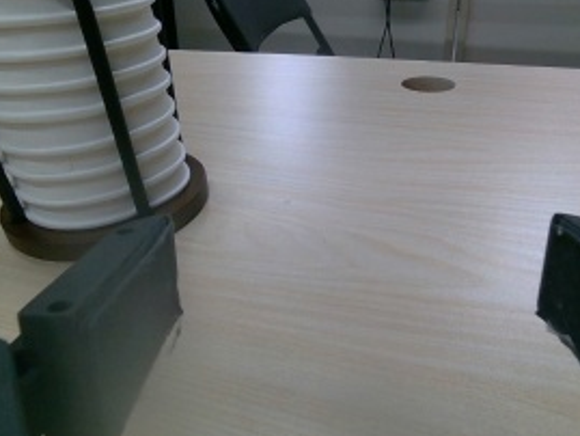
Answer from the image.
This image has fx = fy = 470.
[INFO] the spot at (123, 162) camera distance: 21.5 cm
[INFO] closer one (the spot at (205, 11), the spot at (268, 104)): the spot at (268, 104)
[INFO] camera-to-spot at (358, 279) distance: 20.2 cm
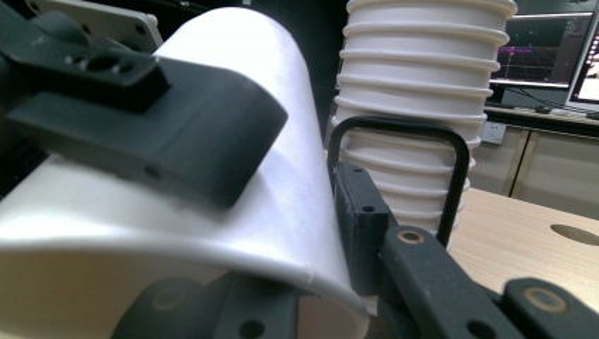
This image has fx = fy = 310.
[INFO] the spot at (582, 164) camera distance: 125.1 cm
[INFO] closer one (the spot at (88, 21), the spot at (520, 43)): the spot at (88, 21)
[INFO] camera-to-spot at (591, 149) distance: 122.8 cm
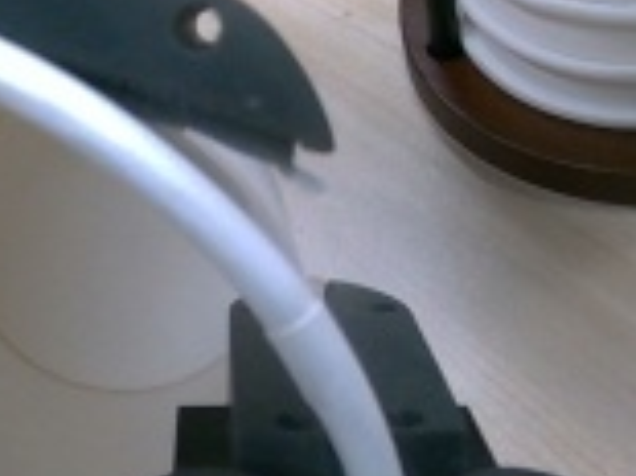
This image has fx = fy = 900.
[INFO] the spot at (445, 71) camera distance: 19.7 cm
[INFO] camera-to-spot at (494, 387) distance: 16.6 cm
